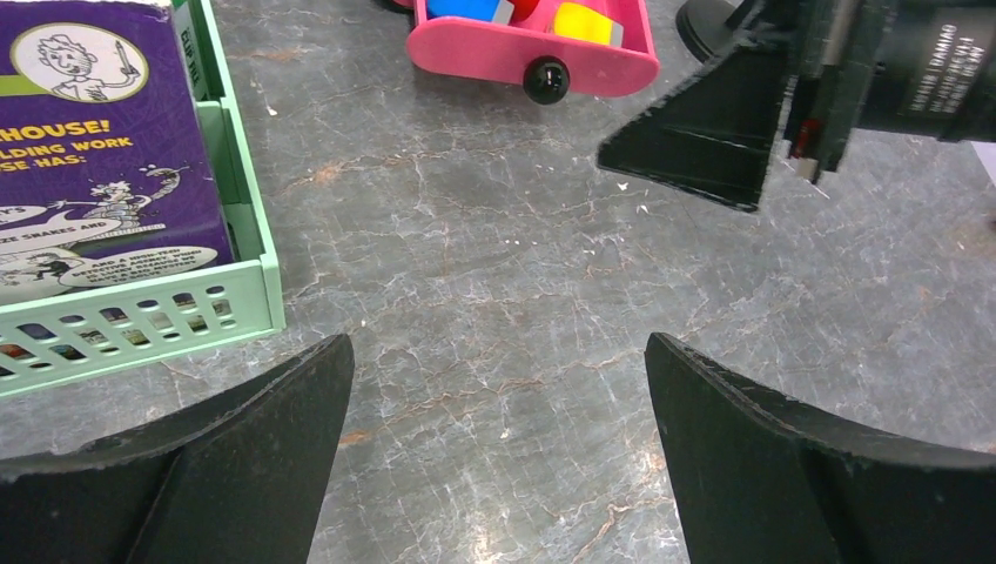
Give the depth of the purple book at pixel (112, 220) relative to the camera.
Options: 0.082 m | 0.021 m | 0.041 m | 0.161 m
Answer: 0.161 m
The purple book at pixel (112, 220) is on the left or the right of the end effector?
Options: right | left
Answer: left
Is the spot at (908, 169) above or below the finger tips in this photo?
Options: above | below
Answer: above
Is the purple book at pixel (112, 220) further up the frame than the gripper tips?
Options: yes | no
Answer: yes
